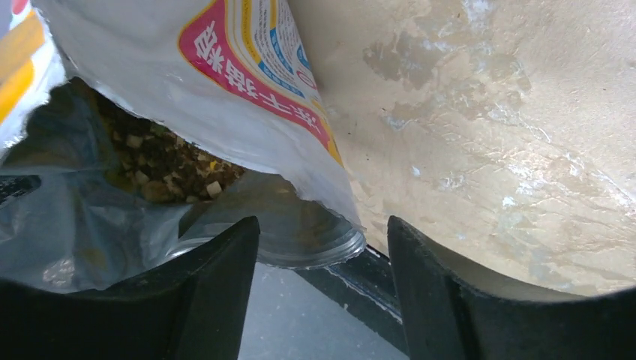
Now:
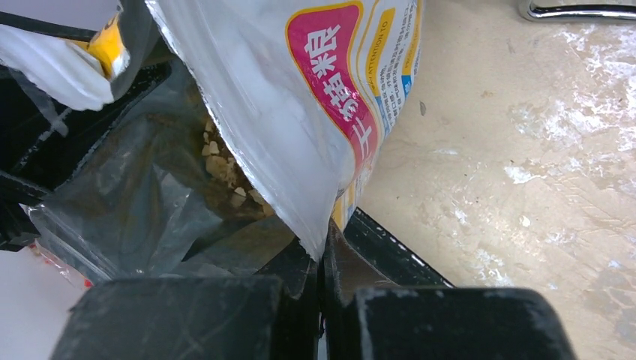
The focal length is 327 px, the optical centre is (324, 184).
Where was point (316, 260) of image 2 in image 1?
on the gripper
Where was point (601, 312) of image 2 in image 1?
[511, 256]
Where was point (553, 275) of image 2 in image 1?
[458, 224]
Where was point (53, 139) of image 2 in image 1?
moved
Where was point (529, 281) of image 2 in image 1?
[438, 234]
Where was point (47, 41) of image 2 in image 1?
out of view
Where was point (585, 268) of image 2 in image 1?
[483, 211]
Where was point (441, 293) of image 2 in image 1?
on the gripper
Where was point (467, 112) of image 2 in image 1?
[330, 68]
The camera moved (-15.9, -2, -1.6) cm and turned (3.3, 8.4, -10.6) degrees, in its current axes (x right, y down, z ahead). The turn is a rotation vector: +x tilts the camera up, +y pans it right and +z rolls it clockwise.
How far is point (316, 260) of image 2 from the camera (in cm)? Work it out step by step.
Match in image 1: it moves with the camera, so can't triangulate
Depth: about 9.5 cm
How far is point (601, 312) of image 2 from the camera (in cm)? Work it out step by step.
Match in image 1: (511, 256)
Lens distortion: small
Corrected for the turn = (511, 256) rotated by (-3.3, -8.4, 10.6) degrees = (438, 298)
Parallax in x = 438 - 601 = -163 px
Pixels from centre = 438 - 324 = 114 px
Depth = (focal length * move right - pixels from centre * move ahead) / parallax = (327 * (-15.9) - 114 * (-1.6)) / (-163) = (-5199.3 - (-182.4)) / (-163) = -5016.9 / (-163) = 30.8 cm
